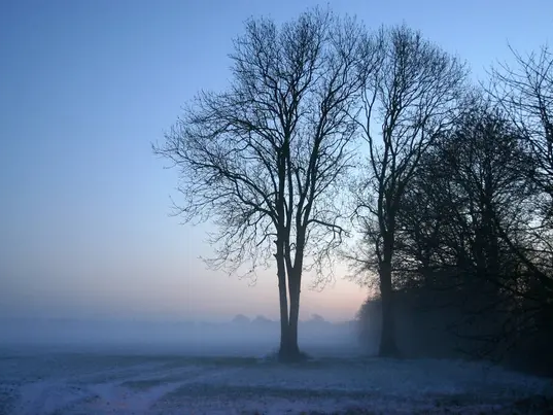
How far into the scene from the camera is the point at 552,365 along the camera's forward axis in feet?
68.3

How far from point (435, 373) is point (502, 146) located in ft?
47.8

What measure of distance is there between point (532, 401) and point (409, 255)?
5.37 m

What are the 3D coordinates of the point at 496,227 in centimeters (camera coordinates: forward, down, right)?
(1375, 46, 521)

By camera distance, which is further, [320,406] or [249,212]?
[249,212]

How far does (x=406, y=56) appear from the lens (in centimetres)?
3449

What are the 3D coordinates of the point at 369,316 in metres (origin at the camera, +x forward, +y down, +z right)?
(65.69, 12.27, 10.42)

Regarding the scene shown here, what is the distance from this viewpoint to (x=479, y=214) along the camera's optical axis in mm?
15062

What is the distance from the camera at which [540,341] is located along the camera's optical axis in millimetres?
21139

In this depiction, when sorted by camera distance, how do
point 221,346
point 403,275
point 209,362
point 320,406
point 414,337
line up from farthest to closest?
1. point 221,346
2. point 414,337
3. point 209,362
4. point 403,275
5. point 320,406

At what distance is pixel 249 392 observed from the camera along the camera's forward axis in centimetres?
1993

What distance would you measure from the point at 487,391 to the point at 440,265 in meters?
7.12

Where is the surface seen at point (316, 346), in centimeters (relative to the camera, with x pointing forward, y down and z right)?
(6630, 1575, 455)

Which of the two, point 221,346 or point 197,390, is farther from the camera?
point 221,346

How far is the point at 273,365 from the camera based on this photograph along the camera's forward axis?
29.5 m

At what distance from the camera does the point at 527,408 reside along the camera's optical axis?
1586cm

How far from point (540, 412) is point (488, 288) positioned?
4748 mm

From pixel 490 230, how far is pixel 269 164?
20.6m

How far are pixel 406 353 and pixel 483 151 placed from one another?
87.7 feet

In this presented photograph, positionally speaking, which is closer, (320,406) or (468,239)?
(468,239)

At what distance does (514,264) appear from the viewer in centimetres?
1407

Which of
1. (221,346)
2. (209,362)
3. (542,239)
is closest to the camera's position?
(542,239)

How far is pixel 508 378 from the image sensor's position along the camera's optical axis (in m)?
22.9
